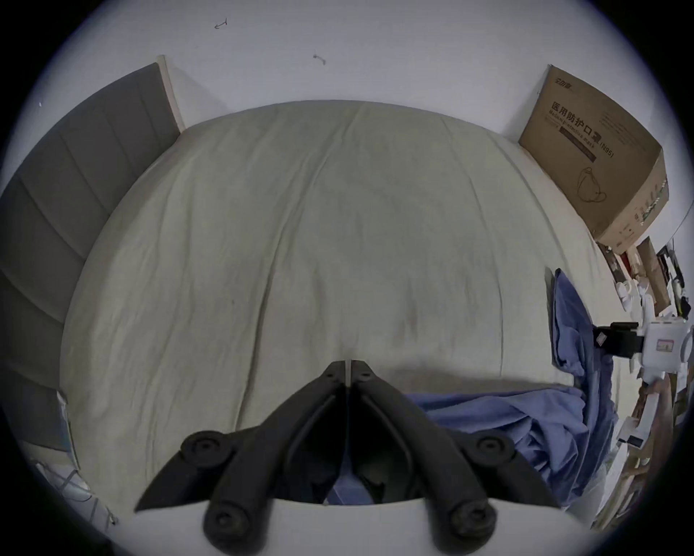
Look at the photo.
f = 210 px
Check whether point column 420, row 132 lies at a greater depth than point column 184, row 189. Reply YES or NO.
YES.
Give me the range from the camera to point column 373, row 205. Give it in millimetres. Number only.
262
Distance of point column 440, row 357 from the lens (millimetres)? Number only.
175
